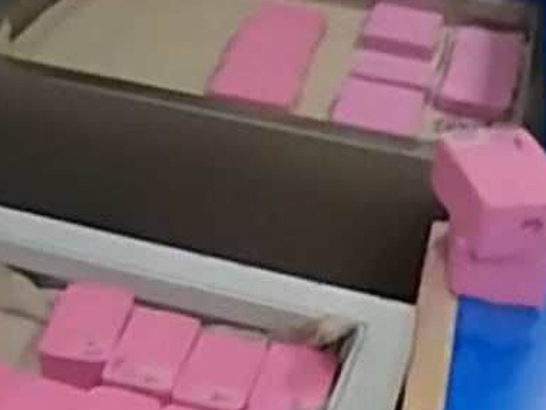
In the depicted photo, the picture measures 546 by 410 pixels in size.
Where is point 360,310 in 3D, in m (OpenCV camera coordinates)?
(0.059, 0.071, 0.755)

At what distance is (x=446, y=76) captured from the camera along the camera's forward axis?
103.1 centimetres

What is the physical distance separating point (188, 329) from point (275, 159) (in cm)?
19.0

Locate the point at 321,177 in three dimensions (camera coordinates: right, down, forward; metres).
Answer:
(0.039, -0.022, 0.885)

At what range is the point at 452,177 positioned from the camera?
480mm

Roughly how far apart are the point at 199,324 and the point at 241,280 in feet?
0.152

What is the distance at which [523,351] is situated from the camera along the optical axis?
478 mm

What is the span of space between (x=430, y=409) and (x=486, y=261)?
86mm

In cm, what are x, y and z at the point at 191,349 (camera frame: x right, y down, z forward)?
(-5.3, 9.3, 72.8)

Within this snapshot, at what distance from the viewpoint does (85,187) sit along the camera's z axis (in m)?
0.990

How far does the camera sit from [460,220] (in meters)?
0.488

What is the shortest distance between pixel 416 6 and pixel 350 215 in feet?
1.066

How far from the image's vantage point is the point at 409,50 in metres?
1.087

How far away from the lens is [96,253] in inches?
30.74

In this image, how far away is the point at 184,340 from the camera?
2.399ft

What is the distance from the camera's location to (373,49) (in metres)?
1.082

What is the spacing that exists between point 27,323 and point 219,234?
253 millimetres
